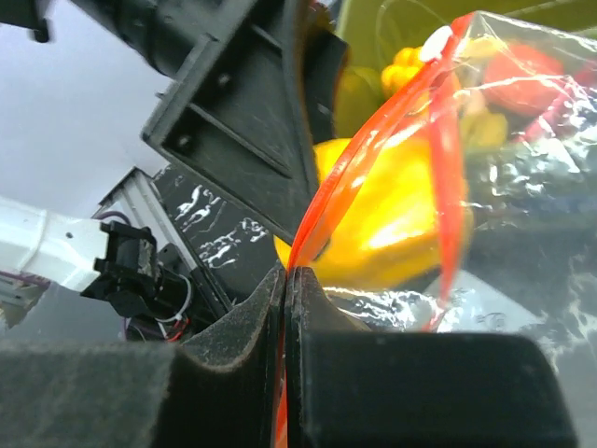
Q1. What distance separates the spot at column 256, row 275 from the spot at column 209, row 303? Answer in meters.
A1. 0.073 m

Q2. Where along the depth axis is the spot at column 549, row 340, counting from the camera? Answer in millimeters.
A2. 329 mm

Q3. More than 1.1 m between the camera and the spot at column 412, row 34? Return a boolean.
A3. false

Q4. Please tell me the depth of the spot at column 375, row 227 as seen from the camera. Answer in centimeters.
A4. 15.5 cm

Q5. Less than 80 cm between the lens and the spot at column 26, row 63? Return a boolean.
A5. true

